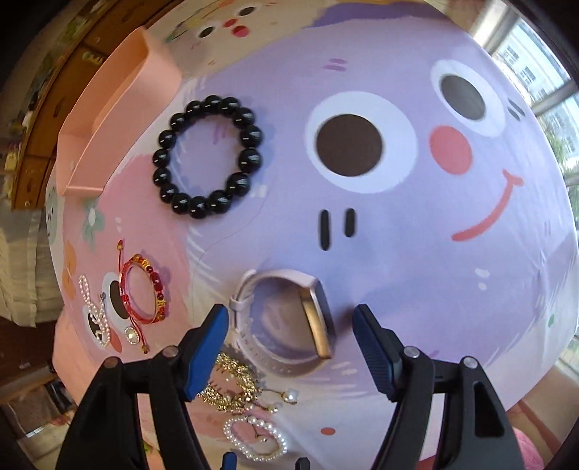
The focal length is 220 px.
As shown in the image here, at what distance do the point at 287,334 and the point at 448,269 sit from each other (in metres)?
0.107

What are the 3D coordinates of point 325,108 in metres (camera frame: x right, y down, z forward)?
(0.021, -0.085, 0.113)

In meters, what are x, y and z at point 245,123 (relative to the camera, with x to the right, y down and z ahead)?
(-0.027, -0.075, 0.115)

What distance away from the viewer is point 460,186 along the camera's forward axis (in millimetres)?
99

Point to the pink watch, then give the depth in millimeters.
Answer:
[285, 322], 131 millimeters

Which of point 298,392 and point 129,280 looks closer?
point 298,392

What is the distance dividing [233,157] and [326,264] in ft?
0.289

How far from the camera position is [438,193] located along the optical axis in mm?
104

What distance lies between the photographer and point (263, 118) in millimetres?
122

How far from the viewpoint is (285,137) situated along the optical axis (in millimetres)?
121

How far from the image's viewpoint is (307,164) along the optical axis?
120mm

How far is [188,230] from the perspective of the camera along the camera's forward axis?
0.142 meters

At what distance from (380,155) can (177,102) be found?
0.162 meters

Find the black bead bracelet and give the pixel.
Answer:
[206, 156]

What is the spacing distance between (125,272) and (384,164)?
0.727 ft

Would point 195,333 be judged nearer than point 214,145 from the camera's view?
Yes

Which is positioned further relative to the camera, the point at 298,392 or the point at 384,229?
the point at 298,392

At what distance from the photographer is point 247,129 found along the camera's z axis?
0.113 metres

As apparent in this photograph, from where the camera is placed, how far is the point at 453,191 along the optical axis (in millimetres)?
101
